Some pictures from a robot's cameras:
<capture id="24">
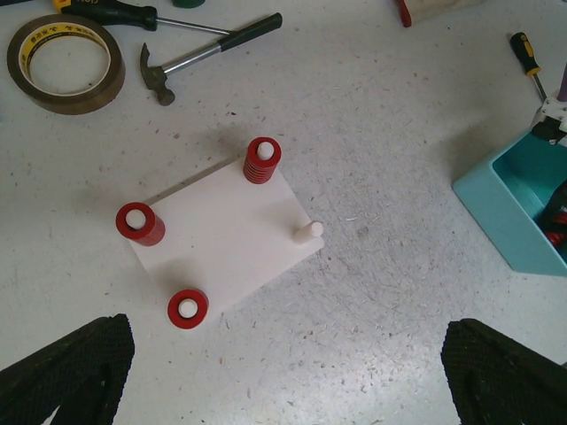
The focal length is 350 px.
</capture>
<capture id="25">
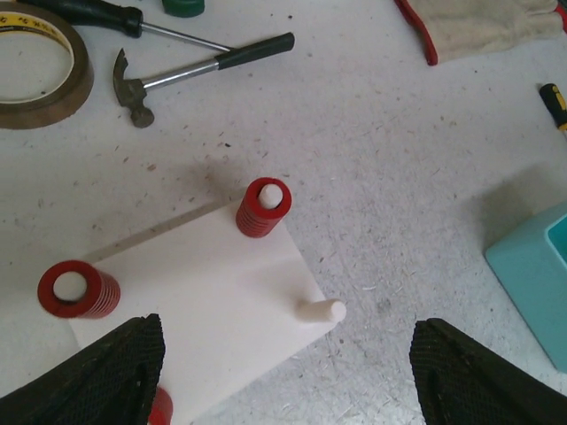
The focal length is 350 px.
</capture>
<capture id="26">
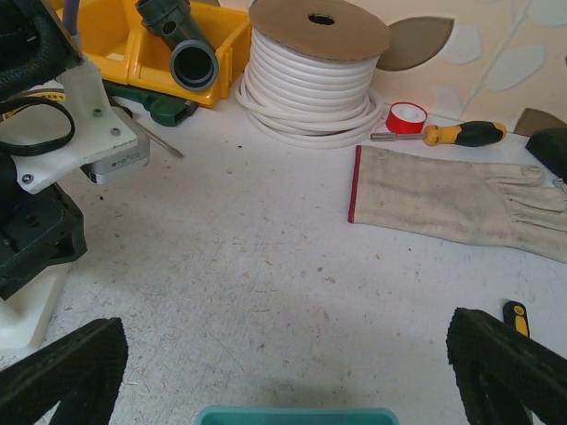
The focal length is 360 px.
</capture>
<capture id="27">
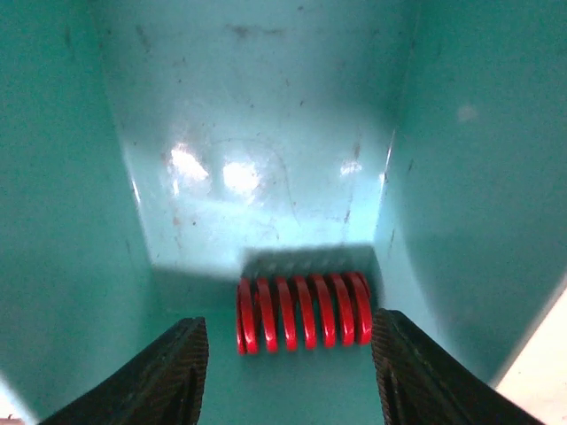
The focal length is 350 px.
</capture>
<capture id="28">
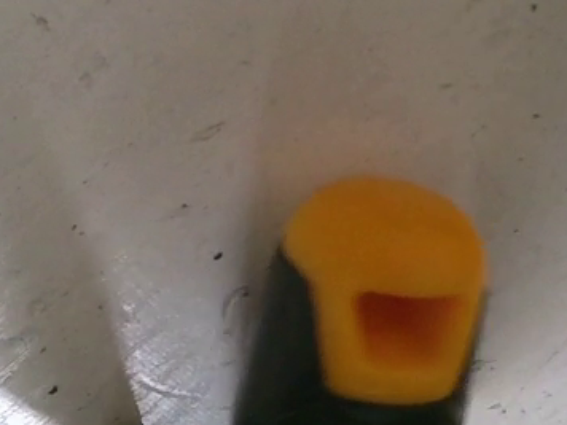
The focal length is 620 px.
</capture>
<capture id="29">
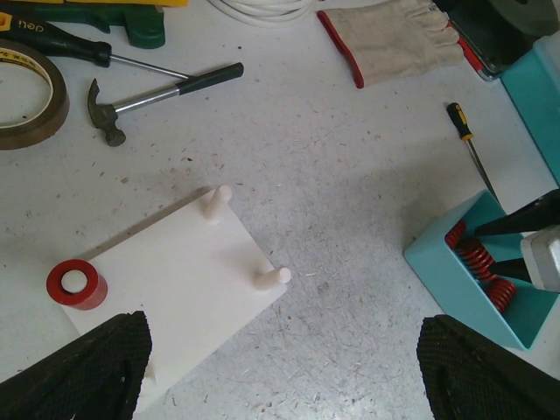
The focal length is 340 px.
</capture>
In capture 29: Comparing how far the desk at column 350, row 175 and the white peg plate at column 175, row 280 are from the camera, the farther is the desk.
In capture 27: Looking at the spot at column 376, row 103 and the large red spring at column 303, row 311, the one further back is the large red spring at column 303, row 311.
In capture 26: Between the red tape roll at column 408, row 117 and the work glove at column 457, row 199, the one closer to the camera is the work glove.
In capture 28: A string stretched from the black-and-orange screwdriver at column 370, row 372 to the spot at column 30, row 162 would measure 45 mm.
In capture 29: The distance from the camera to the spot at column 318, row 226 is 375 mm.
